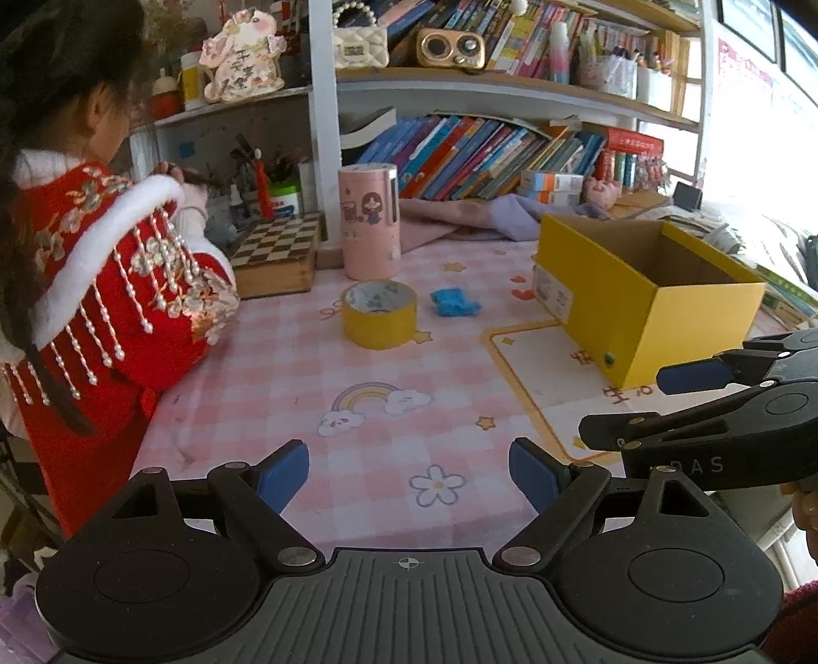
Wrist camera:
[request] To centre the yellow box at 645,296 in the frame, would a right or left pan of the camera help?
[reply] right
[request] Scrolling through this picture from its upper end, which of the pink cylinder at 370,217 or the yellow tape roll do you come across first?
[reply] the pink cylinder
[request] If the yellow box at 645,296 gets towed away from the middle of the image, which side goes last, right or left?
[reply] left
